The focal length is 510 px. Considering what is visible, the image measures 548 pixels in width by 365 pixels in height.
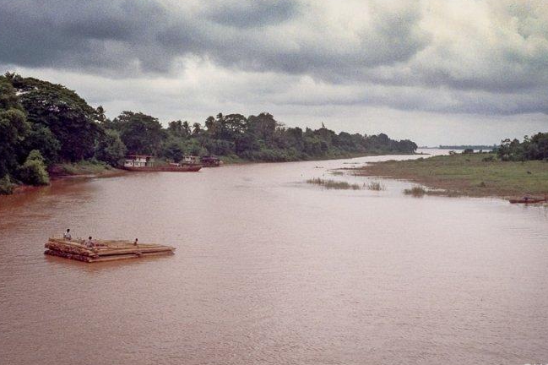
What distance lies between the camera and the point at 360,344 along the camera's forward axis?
13.9m

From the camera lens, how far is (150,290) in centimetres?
1814

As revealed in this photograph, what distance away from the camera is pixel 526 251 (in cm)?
2542

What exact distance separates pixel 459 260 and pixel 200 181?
51418mm

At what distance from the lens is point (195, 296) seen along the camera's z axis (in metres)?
17.5

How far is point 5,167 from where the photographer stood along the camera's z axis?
49.1m

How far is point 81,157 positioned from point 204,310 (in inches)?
2600

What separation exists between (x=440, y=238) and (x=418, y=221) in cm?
558

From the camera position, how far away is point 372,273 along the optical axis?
2110 centimetres

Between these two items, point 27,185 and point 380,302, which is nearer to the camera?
point 380,302

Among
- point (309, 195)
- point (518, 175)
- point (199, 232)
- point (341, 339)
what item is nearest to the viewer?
point (341, 339)

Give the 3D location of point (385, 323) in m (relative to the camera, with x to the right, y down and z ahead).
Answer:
(3.32, 4.19, 15.48)

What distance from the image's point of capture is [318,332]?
14.7 meters

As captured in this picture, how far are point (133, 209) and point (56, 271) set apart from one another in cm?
1935

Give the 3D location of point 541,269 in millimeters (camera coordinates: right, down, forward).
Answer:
(11174, 3642, 21749)

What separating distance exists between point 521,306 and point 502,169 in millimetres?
58309

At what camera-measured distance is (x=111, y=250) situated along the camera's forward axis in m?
21.6

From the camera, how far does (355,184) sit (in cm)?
6115

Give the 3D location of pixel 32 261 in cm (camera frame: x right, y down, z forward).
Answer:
(-1022, 334, 2142)

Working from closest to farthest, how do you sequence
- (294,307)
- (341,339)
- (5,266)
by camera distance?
(341,339), (294,307), (5,266)

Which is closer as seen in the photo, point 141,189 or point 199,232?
point 199,232

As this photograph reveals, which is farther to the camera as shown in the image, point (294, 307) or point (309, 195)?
point (309, 195)

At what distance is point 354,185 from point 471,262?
3677 centimetres
